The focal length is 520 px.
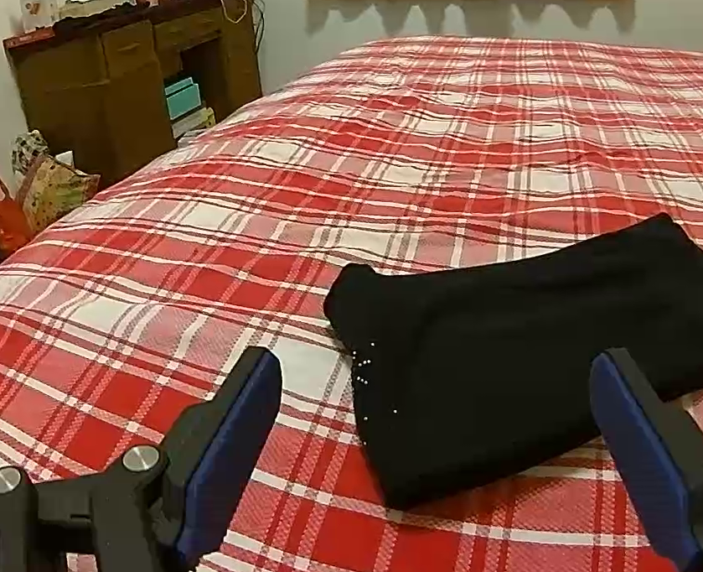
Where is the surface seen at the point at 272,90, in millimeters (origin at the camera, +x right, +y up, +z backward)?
(-451, 1041, -2639)

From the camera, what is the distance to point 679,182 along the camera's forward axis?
50.6 cm

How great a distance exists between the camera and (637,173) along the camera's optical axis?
53.5 centimetres

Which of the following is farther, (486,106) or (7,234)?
(7,234)

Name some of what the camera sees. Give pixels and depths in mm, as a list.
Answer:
- bed (512, 143): 642 mm
- pants (545, 352): 293 mm

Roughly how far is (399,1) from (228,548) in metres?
2.468

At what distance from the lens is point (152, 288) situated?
0.402 m

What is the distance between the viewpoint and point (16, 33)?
1592 millimetres

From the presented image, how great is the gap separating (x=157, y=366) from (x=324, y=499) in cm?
14.8

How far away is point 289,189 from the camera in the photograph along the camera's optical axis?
55.0cm

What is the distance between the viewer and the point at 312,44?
2.447 meters

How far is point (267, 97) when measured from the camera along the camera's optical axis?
94.7 centimetres

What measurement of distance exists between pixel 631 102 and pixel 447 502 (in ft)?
2.623

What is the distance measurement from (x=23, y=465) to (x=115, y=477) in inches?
10.34

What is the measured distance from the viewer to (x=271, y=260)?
17.22 inches

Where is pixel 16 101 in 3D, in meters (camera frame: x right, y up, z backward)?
(-1.432, 0.690, -1.718)

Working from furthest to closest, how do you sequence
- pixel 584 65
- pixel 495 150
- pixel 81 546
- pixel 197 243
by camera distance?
pixel 584 65 → pixel 495 150 → pixel 197 243 → pixel 81 546
